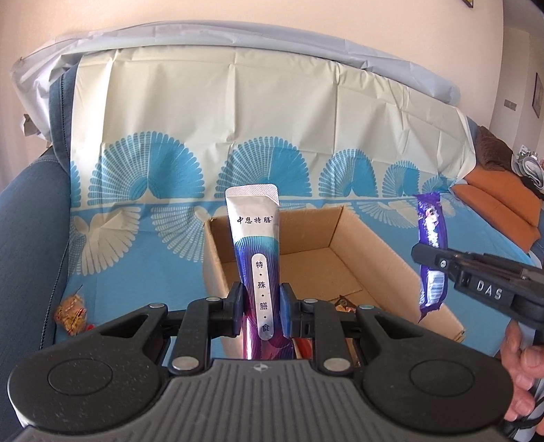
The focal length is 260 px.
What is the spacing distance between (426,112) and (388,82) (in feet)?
0.858

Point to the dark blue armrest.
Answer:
(25, 244)

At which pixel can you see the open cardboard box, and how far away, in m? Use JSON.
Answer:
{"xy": [354, 244], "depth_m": 0.491}

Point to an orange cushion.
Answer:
(494,203)

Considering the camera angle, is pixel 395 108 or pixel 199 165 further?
pixel 395 108

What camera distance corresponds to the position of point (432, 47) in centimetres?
85.7

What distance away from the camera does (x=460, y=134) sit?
3.332ft

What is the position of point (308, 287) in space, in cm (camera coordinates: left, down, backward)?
(-6.7, 12.0, -45.4)

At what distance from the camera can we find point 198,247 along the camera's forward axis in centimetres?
53.1

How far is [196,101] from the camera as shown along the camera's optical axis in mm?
545

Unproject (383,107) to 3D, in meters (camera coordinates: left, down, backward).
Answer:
(-0.396, -0.399, -0.784)

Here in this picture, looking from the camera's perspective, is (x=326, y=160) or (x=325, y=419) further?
(x=326, y=160)

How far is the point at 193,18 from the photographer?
563 millimetres

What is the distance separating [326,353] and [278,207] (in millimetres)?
127

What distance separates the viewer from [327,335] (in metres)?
0.075

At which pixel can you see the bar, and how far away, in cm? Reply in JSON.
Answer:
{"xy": [433, 226], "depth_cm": 20.1}

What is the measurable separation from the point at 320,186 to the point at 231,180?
0.904 ft

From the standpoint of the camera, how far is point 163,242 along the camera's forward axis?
0.508 meters

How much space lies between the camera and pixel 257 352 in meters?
0.131

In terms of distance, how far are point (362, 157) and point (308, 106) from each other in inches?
10.39

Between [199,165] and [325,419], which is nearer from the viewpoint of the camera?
[325,419]
